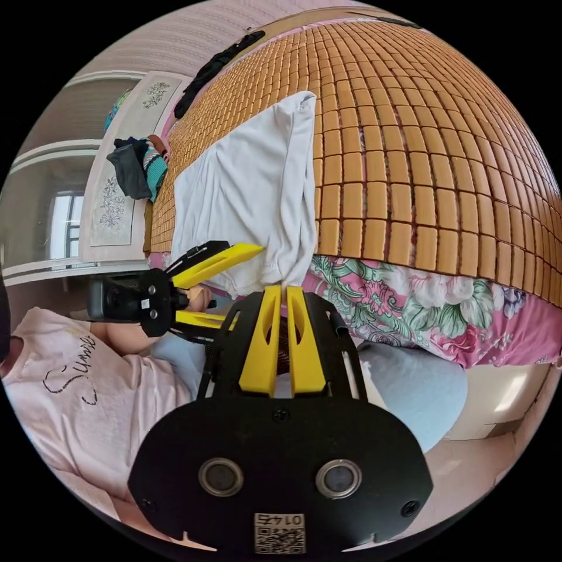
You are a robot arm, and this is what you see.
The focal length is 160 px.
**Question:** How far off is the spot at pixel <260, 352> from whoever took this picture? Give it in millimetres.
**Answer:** About 70 mm.

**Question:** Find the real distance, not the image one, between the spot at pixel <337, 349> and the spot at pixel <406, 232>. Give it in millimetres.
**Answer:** About 121 mm.

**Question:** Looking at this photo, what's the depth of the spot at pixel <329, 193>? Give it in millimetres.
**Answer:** About 151 mm.

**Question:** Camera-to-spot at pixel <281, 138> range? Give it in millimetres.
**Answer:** About 159 mm.

